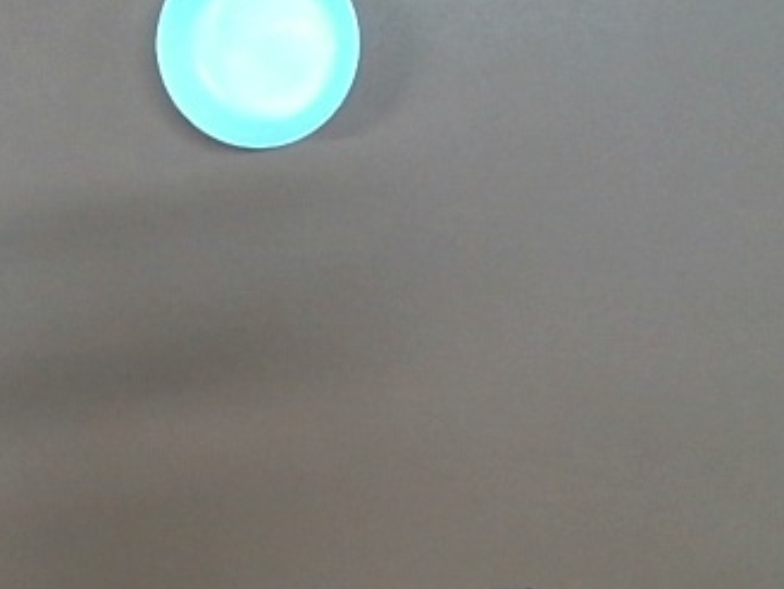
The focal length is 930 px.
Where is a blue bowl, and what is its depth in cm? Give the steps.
Position in the image: (258, 41)
Endpoints: (158, 42), (358, 42)
Apparent size = 358 - 158 = 200 px
Physical size: about 12.0 cm
Distance from the camera = focal length * physical size / apparent size = 930 * 12.0 / 200 = 55.8 cm
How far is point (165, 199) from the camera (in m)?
0.605
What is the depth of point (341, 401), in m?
0.625
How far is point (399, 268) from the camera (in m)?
0.603
